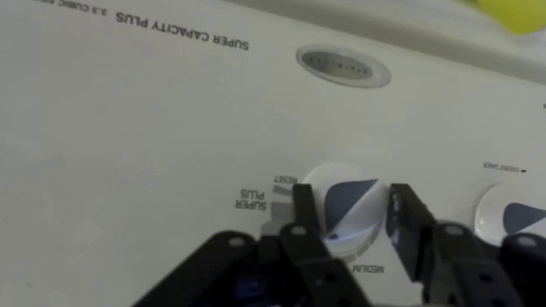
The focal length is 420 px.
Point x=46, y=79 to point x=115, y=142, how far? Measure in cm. About 3.1 cm.
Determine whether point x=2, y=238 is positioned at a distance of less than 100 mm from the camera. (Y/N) N.
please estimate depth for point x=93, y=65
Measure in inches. About 6.1 in.
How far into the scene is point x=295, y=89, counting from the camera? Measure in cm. About 18.3 cm.
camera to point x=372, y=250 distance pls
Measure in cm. About 18.9 cm.
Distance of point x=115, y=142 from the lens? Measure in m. About 0.154 m.
